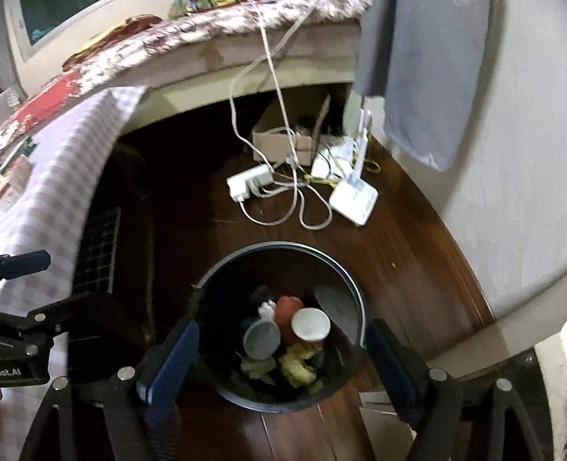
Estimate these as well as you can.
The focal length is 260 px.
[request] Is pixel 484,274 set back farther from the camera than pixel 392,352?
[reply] Yes
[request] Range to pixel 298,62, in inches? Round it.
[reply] 24 inches
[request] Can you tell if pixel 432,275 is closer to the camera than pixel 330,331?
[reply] No
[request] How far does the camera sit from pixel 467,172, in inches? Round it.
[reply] 18 inches
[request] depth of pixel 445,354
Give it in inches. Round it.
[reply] 17 inches
